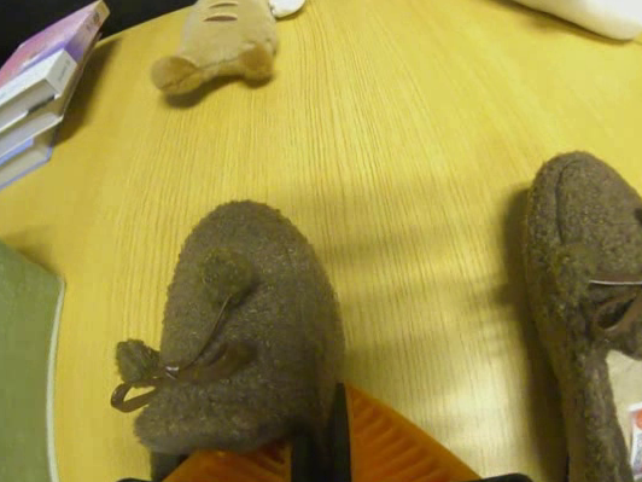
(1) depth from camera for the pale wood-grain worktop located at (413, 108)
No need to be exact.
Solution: 11 inches.
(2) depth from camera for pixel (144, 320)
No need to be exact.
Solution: 10 inches.
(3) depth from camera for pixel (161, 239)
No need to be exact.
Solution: 11 inches.
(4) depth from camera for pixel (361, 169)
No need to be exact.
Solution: 11 inches.
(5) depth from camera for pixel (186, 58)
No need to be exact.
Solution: 12 inches.
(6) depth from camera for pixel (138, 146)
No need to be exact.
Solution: 13 inches.
